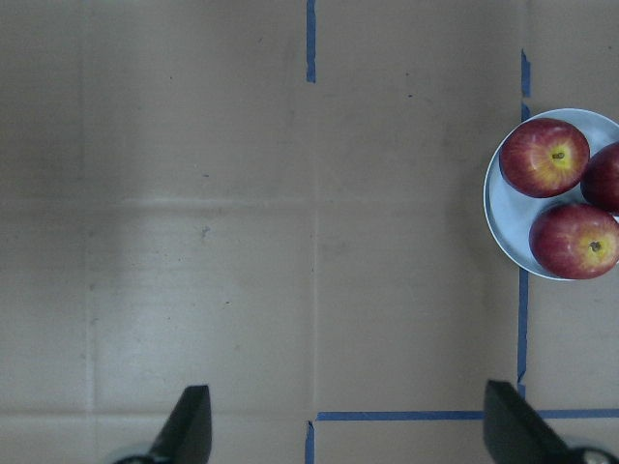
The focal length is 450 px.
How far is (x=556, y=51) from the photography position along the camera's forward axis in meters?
0.48

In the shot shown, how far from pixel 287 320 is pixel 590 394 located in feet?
1.15

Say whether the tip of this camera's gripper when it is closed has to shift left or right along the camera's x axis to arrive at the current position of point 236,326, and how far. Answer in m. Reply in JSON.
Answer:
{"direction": "left", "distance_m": 0.094}

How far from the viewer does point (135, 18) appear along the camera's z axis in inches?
18.93

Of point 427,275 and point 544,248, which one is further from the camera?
point 427,275

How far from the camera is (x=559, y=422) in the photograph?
1.646 feet

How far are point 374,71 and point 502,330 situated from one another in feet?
1.04

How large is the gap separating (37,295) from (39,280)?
16 millimetres

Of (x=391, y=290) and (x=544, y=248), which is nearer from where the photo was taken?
(x=544, y=248)

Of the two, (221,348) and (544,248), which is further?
(221,348)

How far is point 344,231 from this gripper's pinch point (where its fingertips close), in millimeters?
337

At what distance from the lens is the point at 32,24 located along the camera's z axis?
18.90 inches

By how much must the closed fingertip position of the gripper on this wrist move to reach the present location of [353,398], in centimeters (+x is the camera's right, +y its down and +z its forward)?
(3.5, 12.6, 33.9)

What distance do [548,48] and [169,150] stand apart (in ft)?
1.40

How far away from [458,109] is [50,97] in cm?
44.2

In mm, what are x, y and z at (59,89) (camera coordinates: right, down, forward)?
(-271, -156, 483)

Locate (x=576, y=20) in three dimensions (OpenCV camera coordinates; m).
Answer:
(0.289, -0.231, 0.483)

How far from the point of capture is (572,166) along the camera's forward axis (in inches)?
16.47

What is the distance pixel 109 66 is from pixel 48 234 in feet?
0.64

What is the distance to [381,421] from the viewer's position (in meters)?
0.50

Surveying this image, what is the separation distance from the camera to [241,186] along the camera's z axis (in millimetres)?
489

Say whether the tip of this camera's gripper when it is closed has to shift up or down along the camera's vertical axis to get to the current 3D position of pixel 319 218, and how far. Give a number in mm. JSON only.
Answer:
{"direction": "up", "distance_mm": 74}

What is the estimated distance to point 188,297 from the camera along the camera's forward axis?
0.49 metres

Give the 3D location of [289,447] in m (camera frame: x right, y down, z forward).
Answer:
(-0.024, 0.239, 0.502)

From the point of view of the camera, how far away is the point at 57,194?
1.600ft
